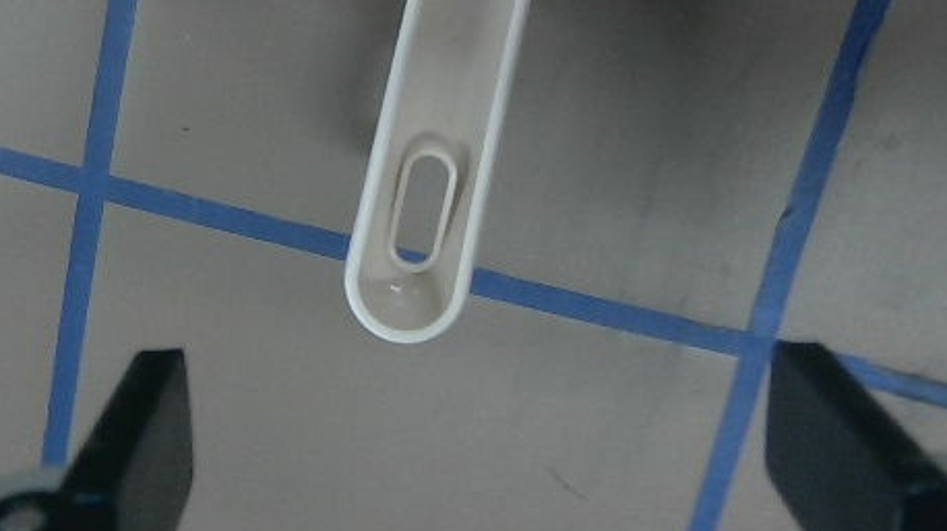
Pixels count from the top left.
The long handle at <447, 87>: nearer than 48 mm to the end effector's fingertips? No.
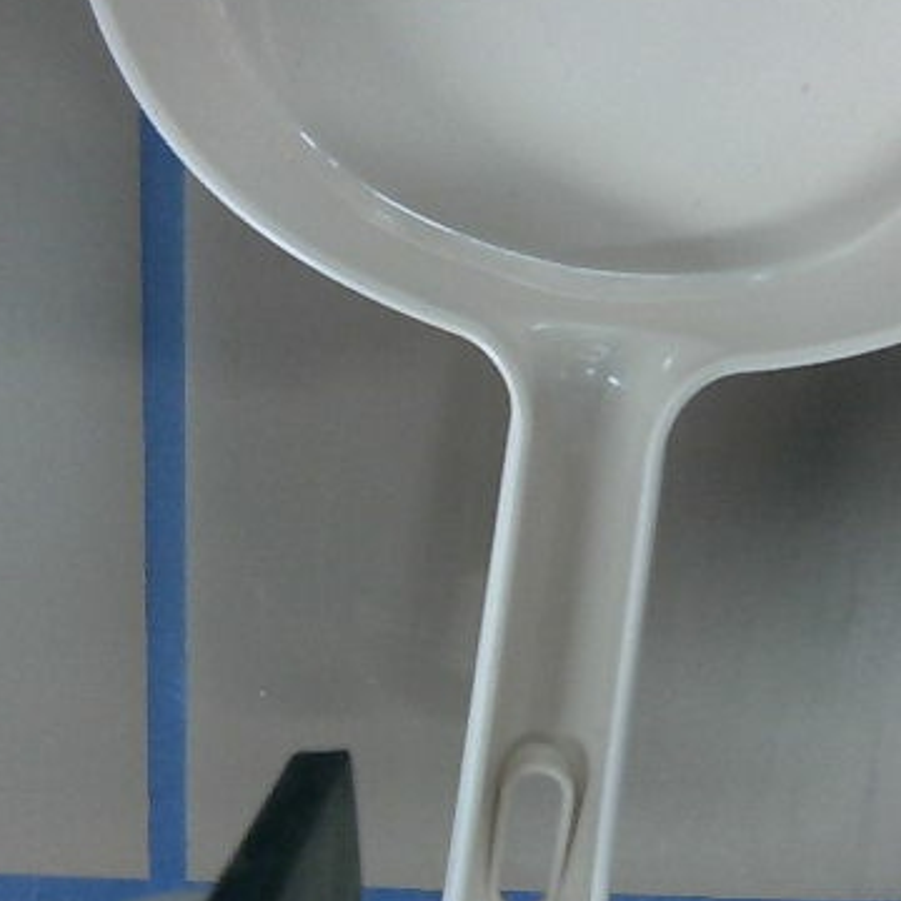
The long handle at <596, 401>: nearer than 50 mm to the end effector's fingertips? No.
